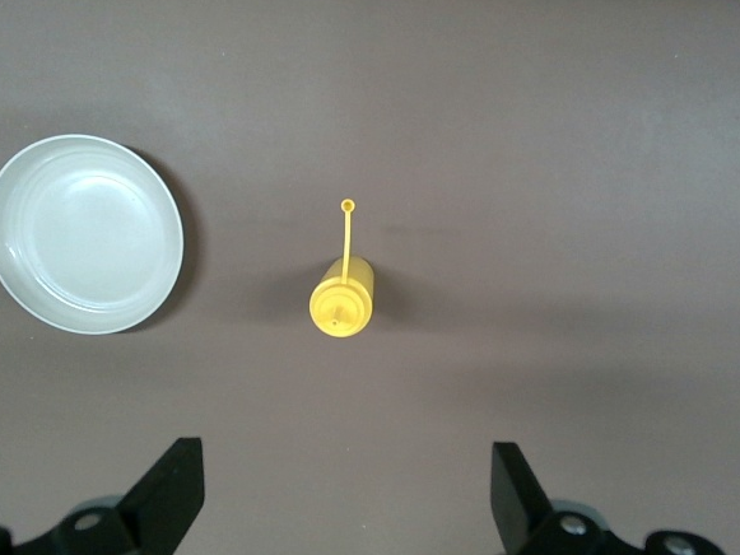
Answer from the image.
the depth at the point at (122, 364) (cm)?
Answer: approx. 54.0 cm
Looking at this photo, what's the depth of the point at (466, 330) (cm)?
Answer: approx. 51.8 cm
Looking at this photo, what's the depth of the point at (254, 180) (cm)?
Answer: approx. 50.1 cm
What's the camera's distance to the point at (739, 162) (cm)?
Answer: approx. 47.9 cm
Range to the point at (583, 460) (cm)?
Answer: approx. 53.7 cm
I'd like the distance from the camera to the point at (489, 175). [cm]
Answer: approx. 49.1 cm
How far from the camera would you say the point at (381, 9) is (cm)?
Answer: approx. 46.9 cm
